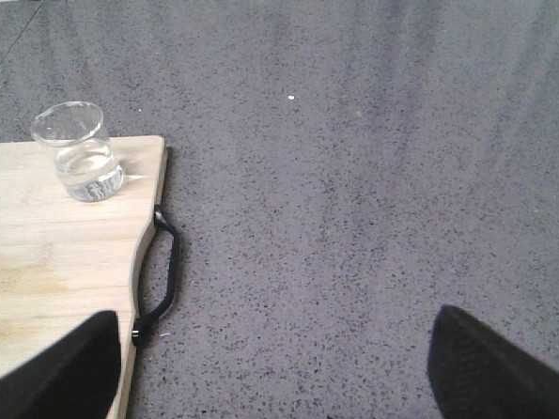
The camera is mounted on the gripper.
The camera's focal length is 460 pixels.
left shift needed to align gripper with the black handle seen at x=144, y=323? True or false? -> True
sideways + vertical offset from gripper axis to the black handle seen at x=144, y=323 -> The gripper should go 9cm left and 9cm down.
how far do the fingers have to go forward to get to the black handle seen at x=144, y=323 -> Around 15cm forward.
